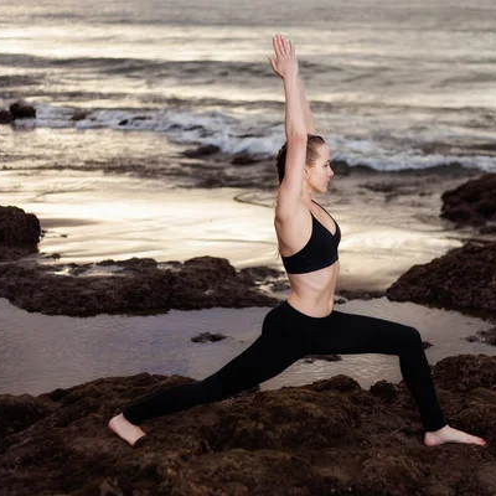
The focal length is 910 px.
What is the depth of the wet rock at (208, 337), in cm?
661.7
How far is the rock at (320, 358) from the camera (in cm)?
623.4
